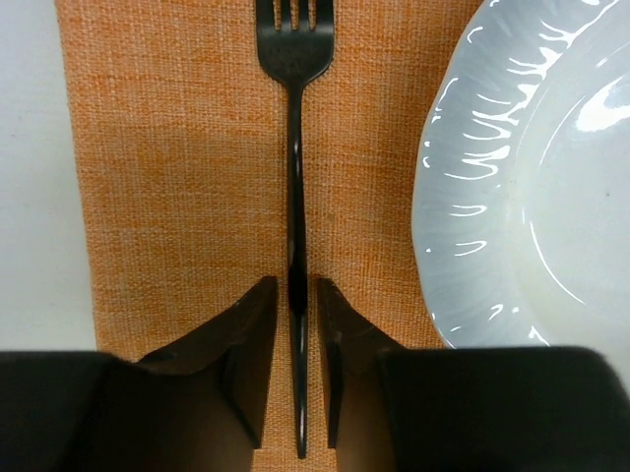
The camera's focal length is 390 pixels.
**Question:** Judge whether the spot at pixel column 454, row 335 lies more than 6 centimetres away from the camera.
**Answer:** yep

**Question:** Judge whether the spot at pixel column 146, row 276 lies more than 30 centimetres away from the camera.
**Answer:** nope

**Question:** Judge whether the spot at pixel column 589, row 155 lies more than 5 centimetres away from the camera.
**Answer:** yep

